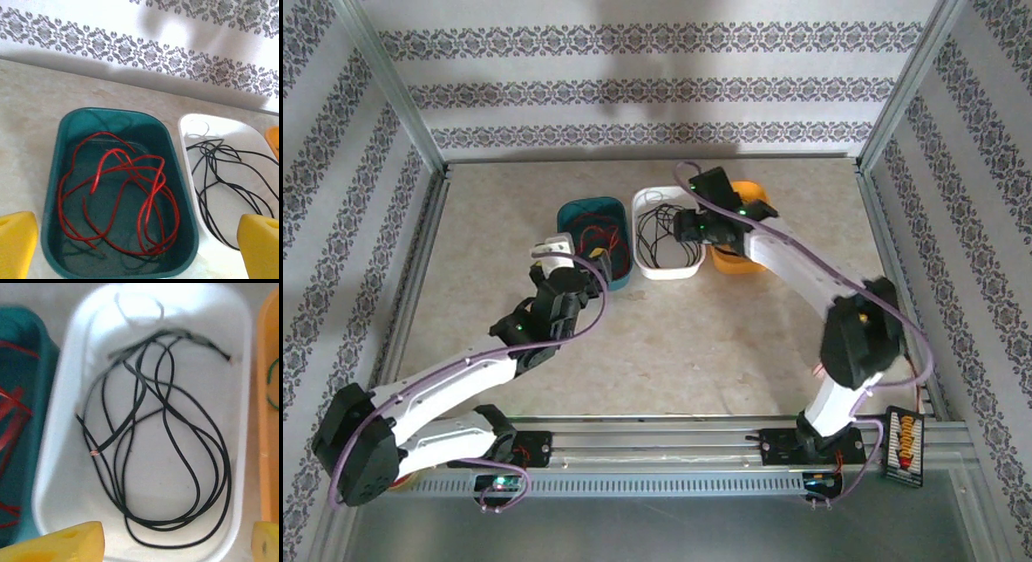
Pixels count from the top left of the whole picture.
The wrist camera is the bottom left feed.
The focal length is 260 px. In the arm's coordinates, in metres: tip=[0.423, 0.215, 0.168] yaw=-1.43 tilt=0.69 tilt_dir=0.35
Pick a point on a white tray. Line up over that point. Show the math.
White tray: at (219, 317)
Going straight down, the gripper lands at: (204, 511)
Offset right in the image ≈ 0.022 m
Offset up in the image ≈ 0.176 m
Image right, in the arm's axes = (cos(yaw), sin(yaw)) = (cos(-1.43), sin(-1.43)) = (0.140, -0.990)
Image up, in the arm's axes = (-sin(yaw), cos(yaw)) = (0.990, 0.140)
Move = offset right × image right + offset up × image up = 0.022 × (0.140, -0.990) + 0.176 × (0.990, 0.140) = (0.177, 0.003) m
New position = tip + move = (0.423, 0.215) + (0.177, 0.003) = (0.600, 0.218) m
Length of the move = √(0.177² + 0.003²) = 0.177 m
Lined up to begin with (within 0.02 m)? 0.177 ≥ 0.02, so no
